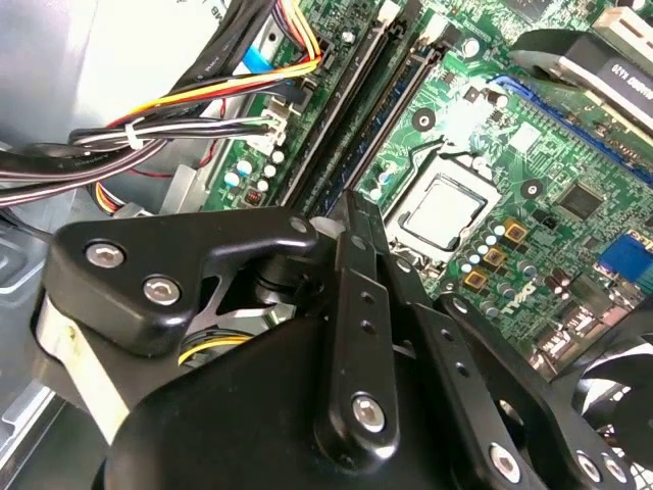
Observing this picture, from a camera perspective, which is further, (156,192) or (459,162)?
(156,192)

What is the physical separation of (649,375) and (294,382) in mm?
199

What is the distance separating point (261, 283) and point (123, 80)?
6.52 inches

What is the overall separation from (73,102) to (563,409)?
258 millimetres

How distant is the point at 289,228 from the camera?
114 mm

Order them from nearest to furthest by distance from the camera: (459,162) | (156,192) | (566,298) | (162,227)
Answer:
(162,227) < (459,162) < (156,192) < (566,298)

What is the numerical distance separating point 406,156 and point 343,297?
14.3 centimetres

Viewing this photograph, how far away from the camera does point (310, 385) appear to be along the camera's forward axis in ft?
0.24

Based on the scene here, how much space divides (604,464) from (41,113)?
282 mm

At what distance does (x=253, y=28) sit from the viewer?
0.468 ft

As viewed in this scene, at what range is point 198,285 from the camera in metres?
0.08

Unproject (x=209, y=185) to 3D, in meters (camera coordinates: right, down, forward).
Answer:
(-0.066, -0.032, 0.231)

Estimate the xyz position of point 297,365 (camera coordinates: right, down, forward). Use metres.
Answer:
(-0.005, 0.024, 0.077)

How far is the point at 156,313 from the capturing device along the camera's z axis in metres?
0.07

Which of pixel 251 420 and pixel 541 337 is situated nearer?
pixel 251 420

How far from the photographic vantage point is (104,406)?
68mm

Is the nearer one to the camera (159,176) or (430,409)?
(430,409)

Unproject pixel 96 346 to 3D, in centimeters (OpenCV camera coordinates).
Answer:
(-4.0, 1.8, 7.0)

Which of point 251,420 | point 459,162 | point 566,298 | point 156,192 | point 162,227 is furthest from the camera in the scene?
point 566,298

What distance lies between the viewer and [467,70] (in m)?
0.20

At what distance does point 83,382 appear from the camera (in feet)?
0.24

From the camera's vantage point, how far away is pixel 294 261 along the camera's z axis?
4.42 inches
